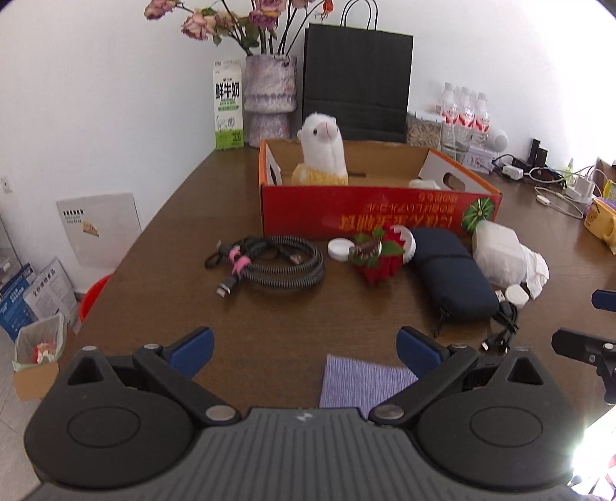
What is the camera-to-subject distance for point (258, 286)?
27.4 centimetres

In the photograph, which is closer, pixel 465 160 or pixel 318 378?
pixel 318 378

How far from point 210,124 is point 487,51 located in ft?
2.88

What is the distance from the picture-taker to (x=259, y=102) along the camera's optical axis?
601mm

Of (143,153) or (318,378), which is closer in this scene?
(318,378)

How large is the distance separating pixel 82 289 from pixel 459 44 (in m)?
1.83

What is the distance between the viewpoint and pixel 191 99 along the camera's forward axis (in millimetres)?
684

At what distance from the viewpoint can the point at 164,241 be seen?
1.100 feet

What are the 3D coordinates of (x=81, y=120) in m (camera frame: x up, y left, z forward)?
(0.466, 0.760, 0.668)

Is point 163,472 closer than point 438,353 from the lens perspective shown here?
Yes

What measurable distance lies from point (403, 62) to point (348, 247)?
536 millimetres

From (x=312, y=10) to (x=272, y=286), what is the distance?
72.1 cm

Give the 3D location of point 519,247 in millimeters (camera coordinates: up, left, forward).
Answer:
(12, -257, 277)

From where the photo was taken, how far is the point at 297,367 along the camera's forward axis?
0.671ft

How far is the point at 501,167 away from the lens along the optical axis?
72.0cm

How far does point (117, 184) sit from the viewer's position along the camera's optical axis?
2.696ft

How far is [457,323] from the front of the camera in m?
0.24

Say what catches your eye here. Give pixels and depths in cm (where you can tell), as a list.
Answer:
- worktop (162,216): 38.7 cm
- red knitted toy (379,256): 26.2 cm
- braided cable coil (270,262)
- lilac cloth (362,382): 18.8 cm
